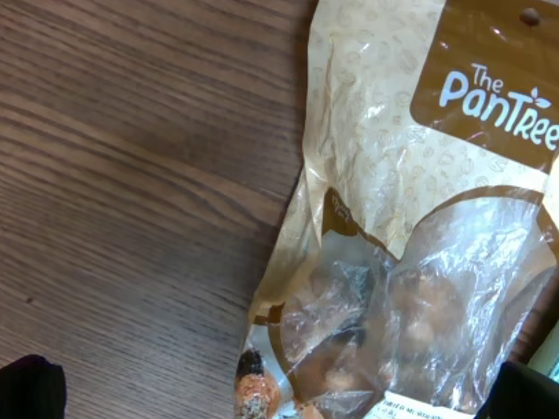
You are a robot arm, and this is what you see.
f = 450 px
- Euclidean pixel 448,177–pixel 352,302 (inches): 2.5
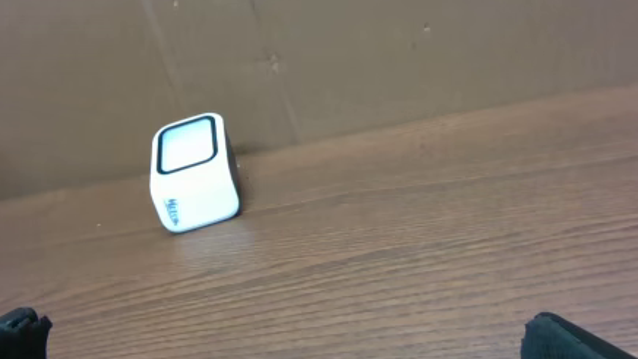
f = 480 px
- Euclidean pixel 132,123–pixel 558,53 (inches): 22.5
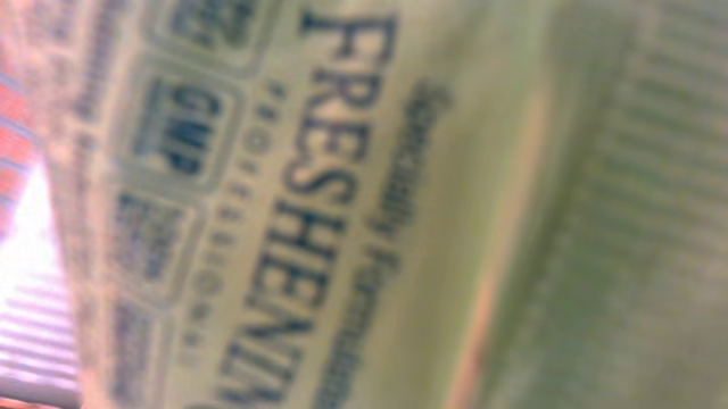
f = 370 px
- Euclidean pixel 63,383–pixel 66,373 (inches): 0.4
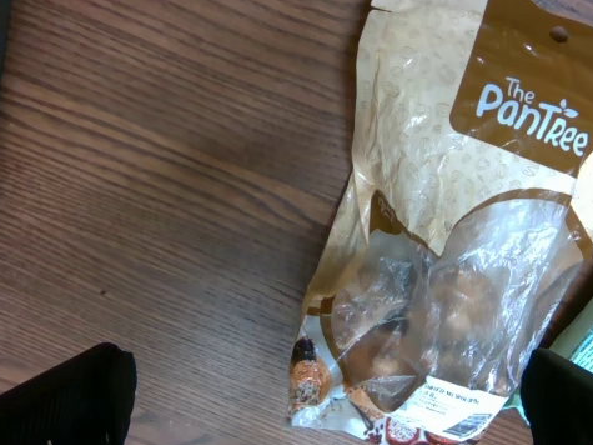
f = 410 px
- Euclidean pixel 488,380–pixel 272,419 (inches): 5.0
